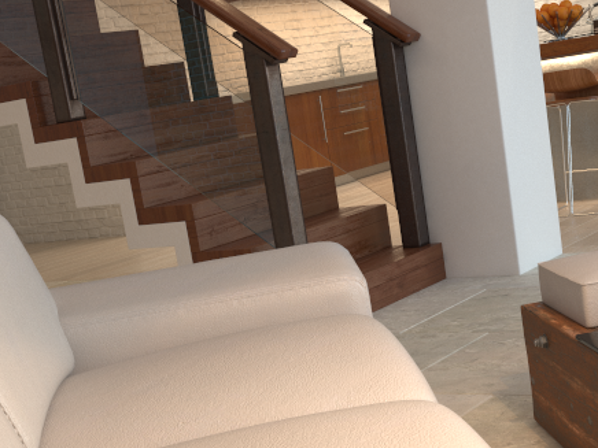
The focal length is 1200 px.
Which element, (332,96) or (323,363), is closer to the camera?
(323,363)

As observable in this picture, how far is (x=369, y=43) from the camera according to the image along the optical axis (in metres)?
5.16

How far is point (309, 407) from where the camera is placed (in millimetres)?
1946

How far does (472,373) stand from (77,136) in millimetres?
2135

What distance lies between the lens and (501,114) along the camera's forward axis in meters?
4.94

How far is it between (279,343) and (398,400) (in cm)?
47

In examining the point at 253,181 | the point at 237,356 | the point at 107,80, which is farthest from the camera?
the point at 107,80

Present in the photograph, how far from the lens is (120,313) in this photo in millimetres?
2683

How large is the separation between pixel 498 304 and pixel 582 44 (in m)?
2.45

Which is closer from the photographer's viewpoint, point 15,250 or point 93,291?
point 15,250

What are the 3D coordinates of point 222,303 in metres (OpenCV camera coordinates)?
(-0.17, 0.18, 2.68)

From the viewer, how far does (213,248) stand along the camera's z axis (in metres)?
4.71

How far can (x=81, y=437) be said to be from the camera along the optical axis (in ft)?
6.55

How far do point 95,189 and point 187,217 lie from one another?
486 mm

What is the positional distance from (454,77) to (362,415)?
11.3 ft

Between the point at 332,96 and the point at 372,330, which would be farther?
the point at 332,96

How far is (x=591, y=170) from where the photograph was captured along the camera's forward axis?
22.3 feet

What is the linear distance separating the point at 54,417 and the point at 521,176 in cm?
328

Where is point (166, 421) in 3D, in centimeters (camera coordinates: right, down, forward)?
(-22, 33, 198)

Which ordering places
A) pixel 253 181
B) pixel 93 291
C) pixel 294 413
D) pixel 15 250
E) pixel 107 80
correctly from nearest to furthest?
pixel 294 413 < pixel 15 250 < pixel 93 291 < pixel 253 181 < pixel 107 80

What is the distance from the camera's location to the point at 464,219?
16.8 ft

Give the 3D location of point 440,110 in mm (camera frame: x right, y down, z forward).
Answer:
(592, -467, 5092)

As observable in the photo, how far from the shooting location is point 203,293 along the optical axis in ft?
8.93
